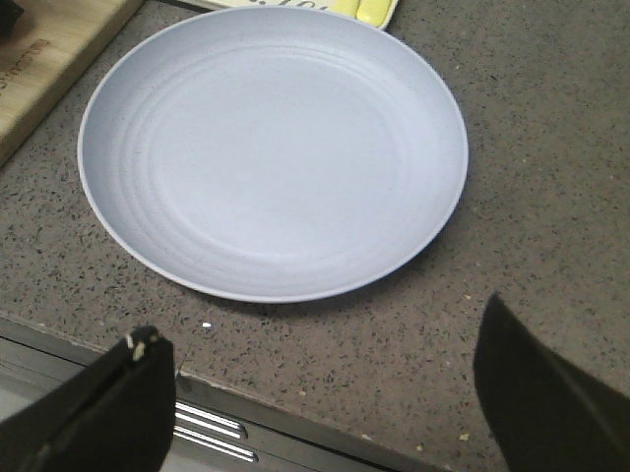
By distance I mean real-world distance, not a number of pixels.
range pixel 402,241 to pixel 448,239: 39 mm
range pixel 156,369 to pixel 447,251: 214 mm
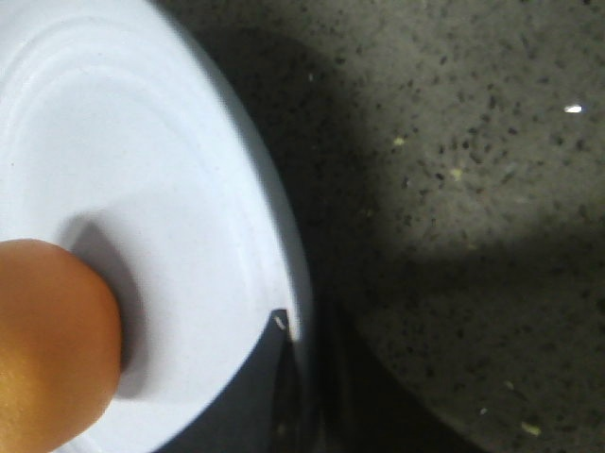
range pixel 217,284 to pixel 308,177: 42 mm
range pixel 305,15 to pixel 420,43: 37 mm
